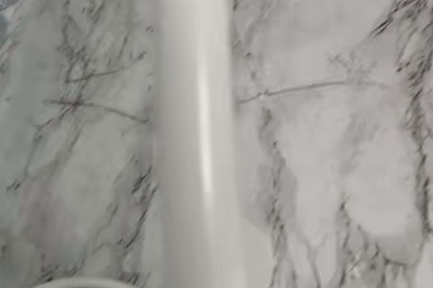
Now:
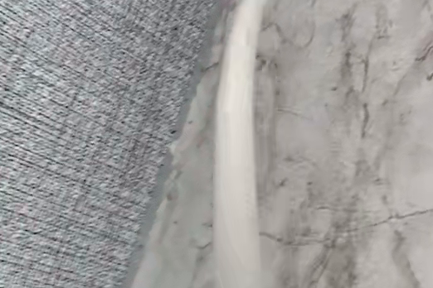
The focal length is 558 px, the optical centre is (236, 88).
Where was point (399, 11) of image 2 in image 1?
out of view
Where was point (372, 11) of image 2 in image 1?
out of view
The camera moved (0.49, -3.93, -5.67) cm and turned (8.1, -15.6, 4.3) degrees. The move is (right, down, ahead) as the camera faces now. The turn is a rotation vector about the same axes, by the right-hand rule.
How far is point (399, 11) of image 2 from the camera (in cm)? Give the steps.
In image 1: out of view, so can't triangulate
Depth ≈ 48.9 cm
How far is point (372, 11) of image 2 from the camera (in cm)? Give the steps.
In image 1: out of view, so can't triangulate
Depth ≈ 50.6 cm
